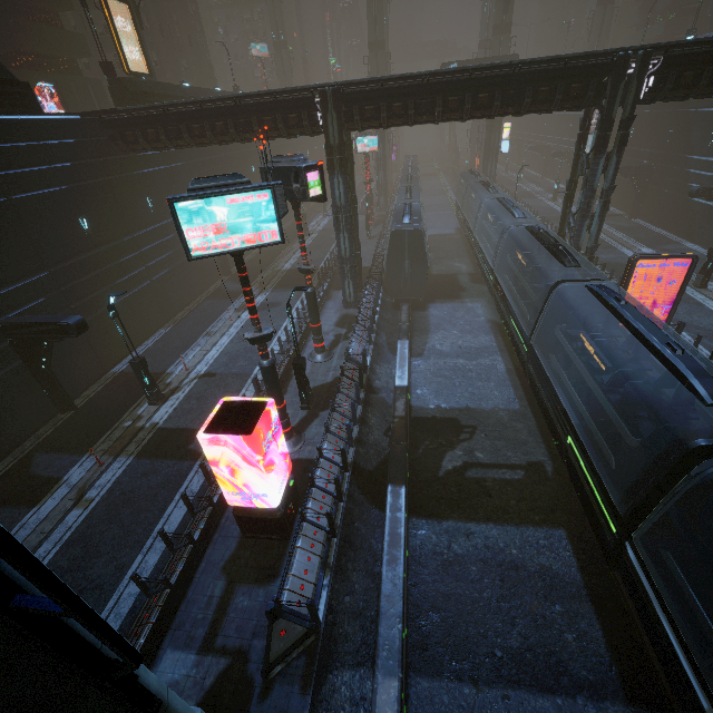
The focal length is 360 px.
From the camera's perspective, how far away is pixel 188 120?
18.9m

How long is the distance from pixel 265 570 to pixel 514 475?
9.28 meters

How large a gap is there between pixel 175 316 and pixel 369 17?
4717cm

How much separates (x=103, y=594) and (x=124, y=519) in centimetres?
239

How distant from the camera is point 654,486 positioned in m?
7.59

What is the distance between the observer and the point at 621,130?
55.7 feet

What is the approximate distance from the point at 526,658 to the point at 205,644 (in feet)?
26.3

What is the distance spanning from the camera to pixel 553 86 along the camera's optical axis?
1619cm

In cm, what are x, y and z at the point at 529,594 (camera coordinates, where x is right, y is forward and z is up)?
(492, 1012, -675)

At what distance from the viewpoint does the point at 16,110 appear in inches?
626

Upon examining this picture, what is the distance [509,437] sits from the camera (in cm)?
1500

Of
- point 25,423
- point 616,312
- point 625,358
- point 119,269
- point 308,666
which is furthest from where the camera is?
point 119,269

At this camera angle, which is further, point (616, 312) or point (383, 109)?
point (383, 109)

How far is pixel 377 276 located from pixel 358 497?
18684 mm

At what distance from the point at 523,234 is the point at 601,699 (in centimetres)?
1944

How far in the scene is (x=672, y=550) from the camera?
25.3 feet

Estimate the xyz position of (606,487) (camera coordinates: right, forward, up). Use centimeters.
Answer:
(639, 910, -334)

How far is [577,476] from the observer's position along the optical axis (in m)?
10.9

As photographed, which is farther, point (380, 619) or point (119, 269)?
point (119, 269)

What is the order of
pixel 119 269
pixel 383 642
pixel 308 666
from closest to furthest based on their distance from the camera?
pixel 308 666
pixel 383 642
pixel 119 269

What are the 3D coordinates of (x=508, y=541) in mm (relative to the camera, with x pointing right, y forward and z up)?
(4859, 11391, -5927)

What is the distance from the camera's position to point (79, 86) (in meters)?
29.7

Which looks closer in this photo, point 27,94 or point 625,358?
point 625,358
